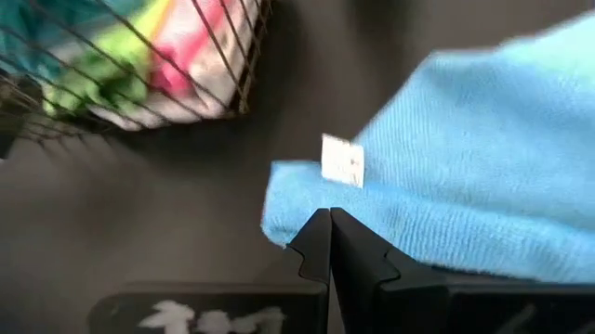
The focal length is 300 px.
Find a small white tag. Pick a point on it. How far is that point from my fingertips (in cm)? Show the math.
Where the fingertips would meet: pixel (328, 220), depth ≈ 10.9 cm
Small white tag: pixel (343, 160), depth ≈ 15.1 cm
Ahead = object depth − fingertip depth = 15.1 − 10.9 = 4.2 cm
Right of the fingertips ≈ 1.2 cm
Down from the fingertips ≈ -2.3 cm
Total distance = √(ahead² + right² + down²) = √(4.2² + 1.2² + (-2.3)²) = 4.9 cm
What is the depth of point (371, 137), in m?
0.158
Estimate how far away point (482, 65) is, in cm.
12.6
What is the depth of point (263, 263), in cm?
15.5
